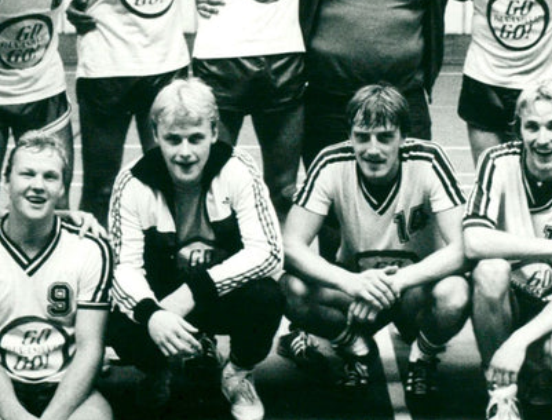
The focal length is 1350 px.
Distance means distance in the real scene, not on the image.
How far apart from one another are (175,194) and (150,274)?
0.26 m

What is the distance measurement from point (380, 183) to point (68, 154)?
1047 millimetres

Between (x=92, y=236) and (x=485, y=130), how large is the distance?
153 centimetres

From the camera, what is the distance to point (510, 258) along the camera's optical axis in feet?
13.4

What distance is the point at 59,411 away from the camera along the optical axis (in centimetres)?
367

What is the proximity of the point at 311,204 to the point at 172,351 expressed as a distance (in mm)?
758

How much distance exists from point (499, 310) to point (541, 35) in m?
1.07

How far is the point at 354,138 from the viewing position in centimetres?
420

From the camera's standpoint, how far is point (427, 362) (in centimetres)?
440

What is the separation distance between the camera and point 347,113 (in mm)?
4289

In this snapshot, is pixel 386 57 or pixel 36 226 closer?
pixel 36 226

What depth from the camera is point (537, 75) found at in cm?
463

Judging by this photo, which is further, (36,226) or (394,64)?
(394,64)

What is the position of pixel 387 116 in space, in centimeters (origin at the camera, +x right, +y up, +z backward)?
(34, 29, -412)

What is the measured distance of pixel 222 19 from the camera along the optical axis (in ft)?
15.4

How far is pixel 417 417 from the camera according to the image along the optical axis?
4222 millimetres

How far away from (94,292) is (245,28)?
1.28 m

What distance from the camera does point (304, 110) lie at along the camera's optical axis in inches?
189

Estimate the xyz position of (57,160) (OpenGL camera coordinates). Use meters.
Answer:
(-0.62, 0.14, -3.82)

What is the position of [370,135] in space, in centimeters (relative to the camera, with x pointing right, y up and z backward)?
(29, 23, -414)
